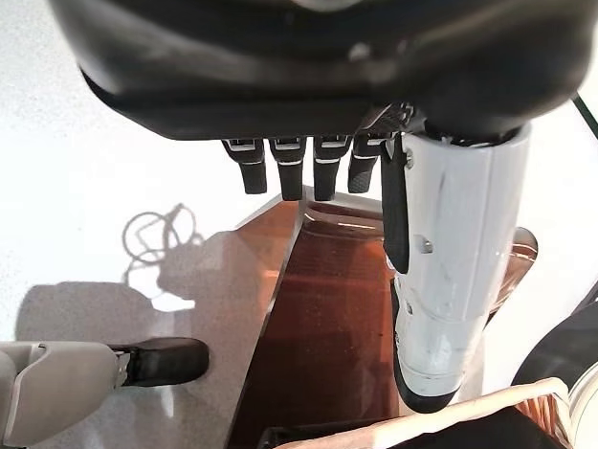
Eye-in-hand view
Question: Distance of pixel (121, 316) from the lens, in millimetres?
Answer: 486 mm

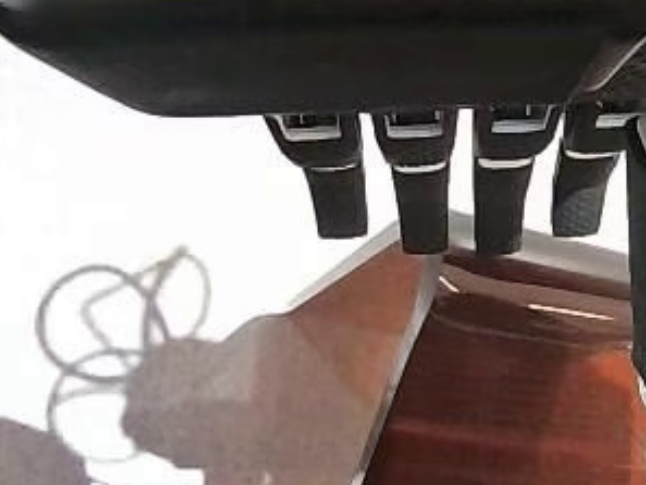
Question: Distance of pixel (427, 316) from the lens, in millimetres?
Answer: 219 mm

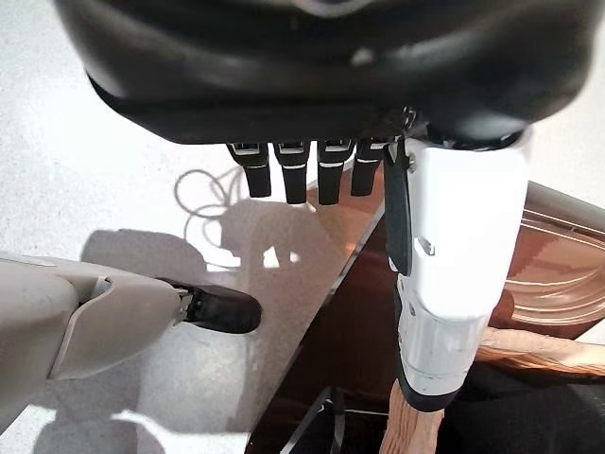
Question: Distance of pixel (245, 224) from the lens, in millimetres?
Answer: 518 mm

